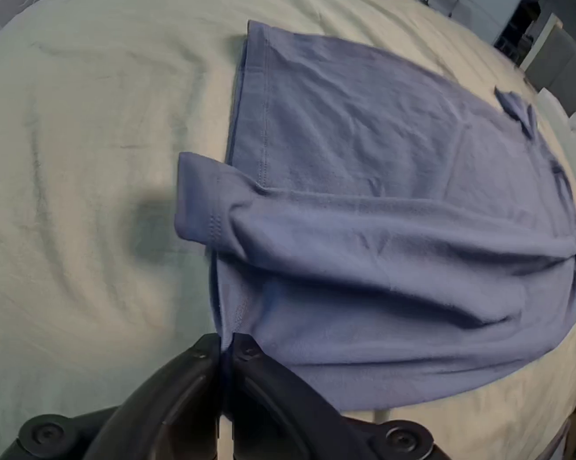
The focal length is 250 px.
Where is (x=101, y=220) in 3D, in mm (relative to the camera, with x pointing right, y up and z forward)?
(-103, 6, 113)

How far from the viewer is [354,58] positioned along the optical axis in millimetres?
211

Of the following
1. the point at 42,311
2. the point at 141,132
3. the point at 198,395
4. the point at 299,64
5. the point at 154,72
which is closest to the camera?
the point at 198,395

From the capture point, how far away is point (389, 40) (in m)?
0.270

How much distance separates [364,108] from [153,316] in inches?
8.18

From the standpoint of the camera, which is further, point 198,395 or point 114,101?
point 114,101

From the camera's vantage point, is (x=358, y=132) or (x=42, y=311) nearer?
(x=42, y=311)

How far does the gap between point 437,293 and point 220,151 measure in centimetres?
16.5

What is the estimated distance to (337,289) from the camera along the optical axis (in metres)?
0.135

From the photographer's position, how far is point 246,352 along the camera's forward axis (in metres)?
0.083

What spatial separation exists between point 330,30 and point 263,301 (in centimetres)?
30.6

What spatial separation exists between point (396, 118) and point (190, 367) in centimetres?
22.3

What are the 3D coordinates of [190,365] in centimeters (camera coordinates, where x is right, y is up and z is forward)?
(-3.1, -4.6, 7.2)

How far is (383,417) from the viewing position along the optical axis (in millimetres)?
130

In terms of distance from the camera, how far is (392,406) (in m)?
0.130

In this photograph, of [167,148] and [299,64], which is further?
[299,64]

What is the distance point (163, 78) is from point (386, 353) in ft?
0.835

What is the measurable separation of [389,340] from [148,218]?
0.156 m

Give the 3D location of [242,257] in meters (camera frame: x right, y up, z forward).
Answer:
(-0.022, -0.014, 0.121)

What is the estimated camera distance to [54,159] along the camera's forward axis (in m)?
0.117

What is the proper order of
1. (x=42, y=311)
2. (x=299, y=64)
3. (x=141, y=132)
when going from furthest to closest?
(x=299, y=64) → (x=141, y=132) → (x=42, y=311)

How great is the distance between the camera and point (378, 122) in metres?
0.183

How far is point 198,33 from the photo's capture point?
194 mm
